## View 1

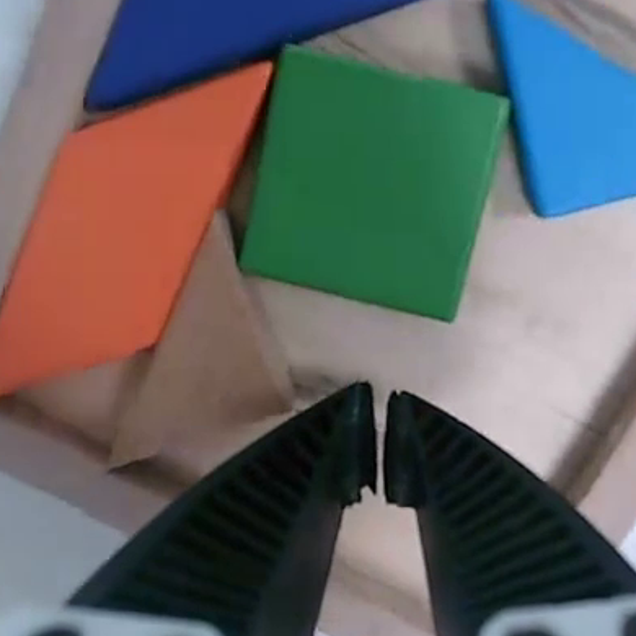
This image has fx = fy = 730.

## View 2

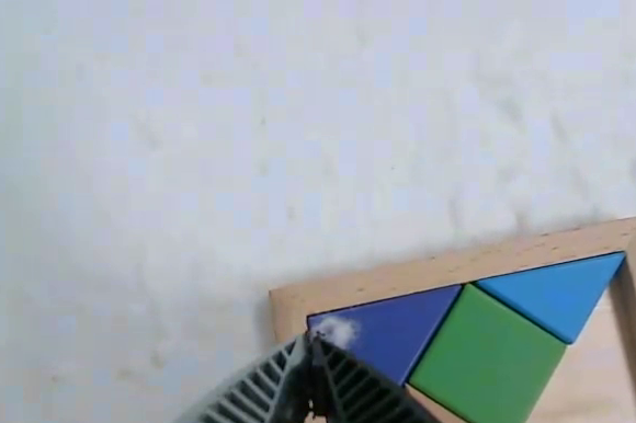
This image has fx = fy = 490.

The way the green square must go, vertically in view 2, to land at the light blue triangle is up.
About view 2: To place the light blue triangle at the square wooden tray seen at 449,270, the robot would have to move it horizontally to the left in the image.
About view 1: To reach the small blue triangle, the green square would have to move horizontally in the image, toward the right.
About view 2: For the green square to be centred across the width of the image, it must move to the left.
